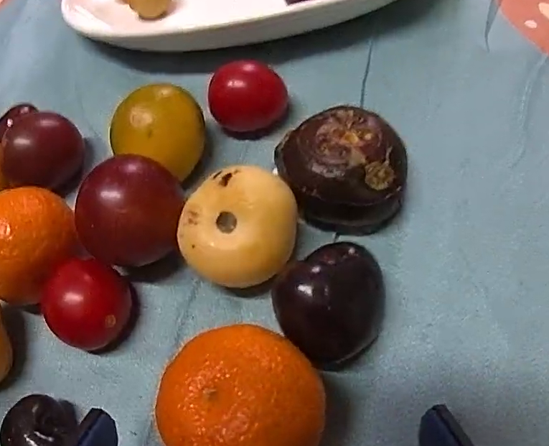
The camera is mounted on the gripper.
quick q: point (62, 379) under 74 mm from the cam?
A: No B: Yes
A
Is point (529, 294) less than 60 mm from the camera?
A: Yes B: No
B
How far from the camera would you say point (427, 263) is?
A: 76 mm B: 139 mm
B
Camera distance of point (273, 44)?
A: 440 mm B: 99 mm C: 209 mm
C
